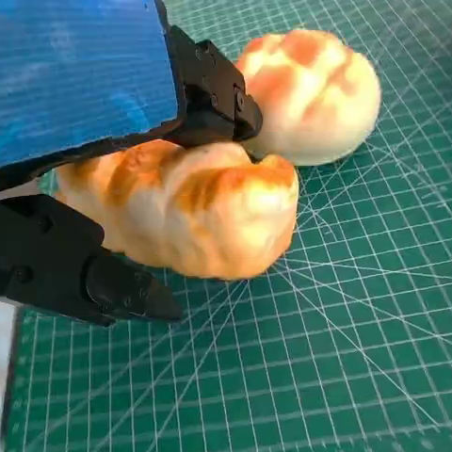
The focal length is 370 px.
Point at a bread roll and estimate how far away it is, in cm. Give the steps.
Pixel: (314, 87)
Edges: (305, 30), (314, 164)
Size in the image = √((314 − 305)² + (164 − 30)²) = 134 px
Physical size ≈ 6.2 cm
Distance from the camera = focal length × physical size ÷ size in the image = 370 × 6.2 ÷ 134 = 17.1 cm
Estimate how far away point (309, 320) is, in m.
0.155
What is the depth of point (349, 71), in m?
0.165
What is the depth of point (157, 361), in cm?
16.1
